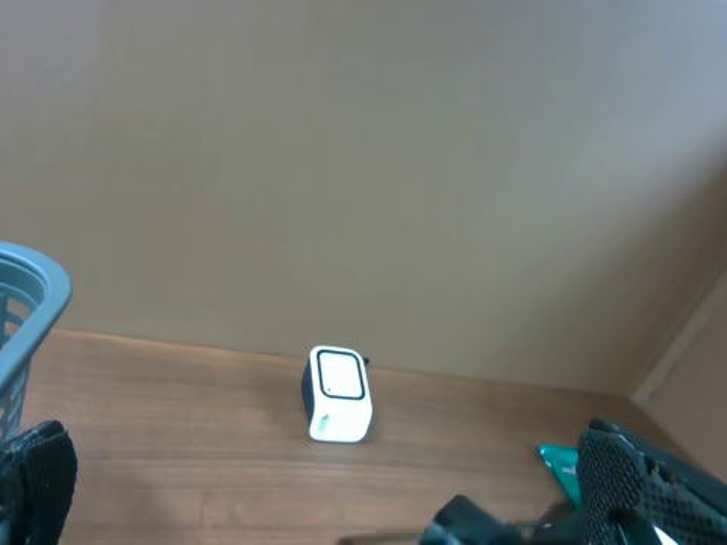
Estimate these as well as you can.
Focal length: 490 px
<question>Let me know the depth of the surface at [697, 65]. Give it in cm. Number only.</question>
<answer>78.3</answer>
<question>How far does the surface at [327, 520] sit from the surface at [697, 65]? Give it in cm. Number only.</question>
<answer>85.0</answer>
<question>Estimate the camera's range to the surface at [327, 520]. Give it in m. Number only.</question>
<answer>0.592</answer>
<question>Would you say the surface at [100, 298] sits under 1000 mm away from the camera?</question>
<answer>Yes.</answer>
